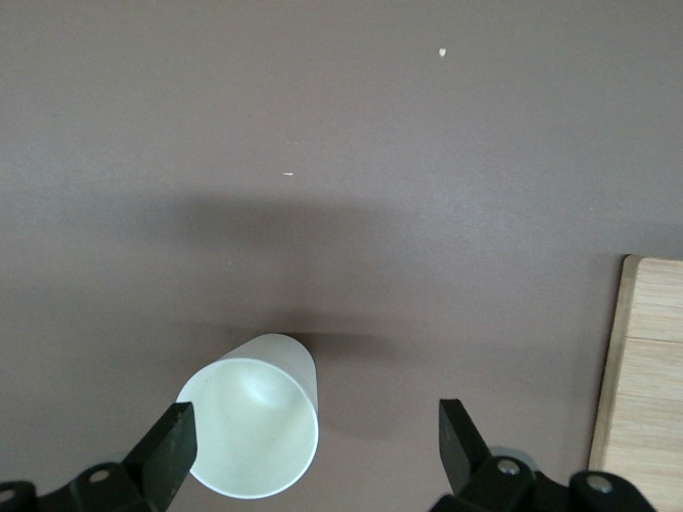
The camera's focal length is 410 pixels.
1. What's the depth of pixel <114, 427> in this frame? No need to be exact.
296 millimeters
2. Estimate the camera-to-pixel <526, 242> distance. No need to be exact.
270 millimeters
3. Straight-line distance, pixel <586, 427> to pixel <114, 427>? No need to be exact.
332 millimeters
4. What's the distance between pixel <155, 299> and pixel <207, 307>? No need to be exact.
37 millimeters
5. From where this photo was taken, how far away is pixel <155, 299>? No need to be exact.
285 millimeters
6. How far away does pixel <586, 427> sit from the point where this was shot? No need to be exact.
279 millimeters
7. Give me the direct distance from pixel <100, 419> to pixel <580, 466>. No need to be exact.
340 millimeters
